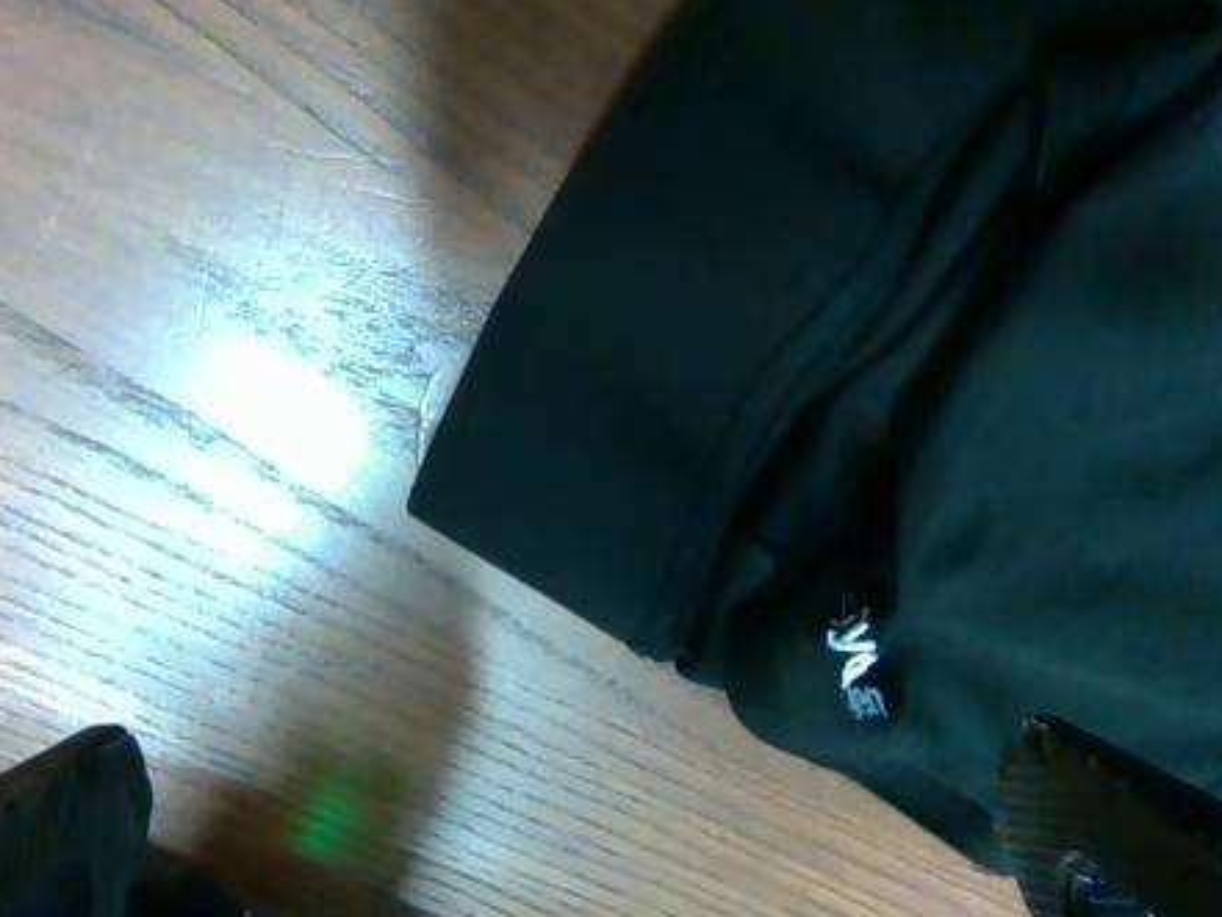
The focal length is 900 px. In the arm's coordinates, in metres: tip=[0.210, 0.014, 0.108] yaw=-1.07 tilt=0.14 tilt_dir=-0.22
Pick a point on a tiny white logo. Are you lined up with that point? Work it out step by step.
Tiny white logo: pixel (849, 630)
Spot straight below the gripper: (524, 416)
Offset right in the image ≈ 0.070 m
Offset up in the image ≈ -0.041 m
Image right, in the arm's axes = (cos(yaw), sin(yaw)) = (cos(-1.07), sin(-1.07)) = (0.480, -0.877)
Image up, in the arm's axes = (-sin(yaw), cos(yaw)) = (0.877, 0.480)
Move = offset right × image right + offset up × image up = 0.070 × (0.480, -0.877) + (-0.041) × (0.877, 0.480) = (-0.002, -0.081) m
New position = tip + move = (0.210, 0.014) + (-0.002, -0.081) = (0.208, -0.067) m
Distance to move = √((-0.002)² + (-0.081)²) = 0.081 m
Lined up (within 0.02 m)? 0.081 ≥ 0.02, so no
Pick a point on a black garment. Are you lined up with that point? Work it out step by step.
Black garment: pixel (965, 347)
Spot straight below the gripper: (524, 416)
Offset right in the image ≈ 0.091 m
Offset up in the image ≈ 0.021 m
Image right, in the arm's axes = (cos(yaw), sin(yaw)) = (cos(-1.07), sin(-1.07)) = (0.480, -0.877)
Image up, in the arm's axes = (-sin(yaw), cos(yaw)) = (0.877, 0.480)
Move = offset right × image right + offset up × image up = 0.091 × (0.480, -0.877) + 0.021 × (0.877, 0.480) = (0.062, -0.070) m
New position = tip + move = (0.210, 0.014) + (0.062, -0.070) = (0.272, -0.056) m
Distance to move = √(0.062² + (-0.070)²) = 0.094 m
Lined up (within 0.02 m)? 0.094 ≥ 0.02, so no
